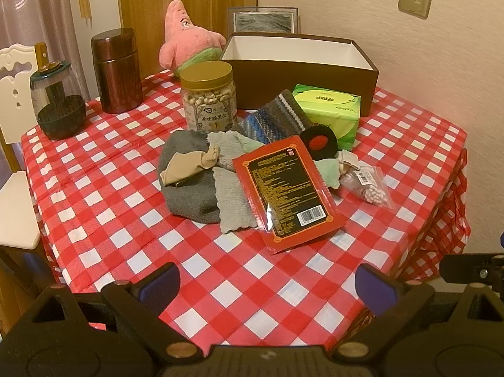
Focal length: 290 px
Input: Tell me if the red packet located at (291,202) is wider than 4 cm. (Y/N)
Output: Y
Input: dist the grey cloth located at (193,199) to the box located at (270,65), in centimetres? Leave out the unit.
Output: 33.0
Input: Which of the box located at (270,65) and the grey cloth located at (193,199) is at the front, depth-wise?
Output: grey cloth
Input: How far is the red packet located at (291,202) from me, looking through this camera, in centimetres? Leave out the unit.
Output: 40.1
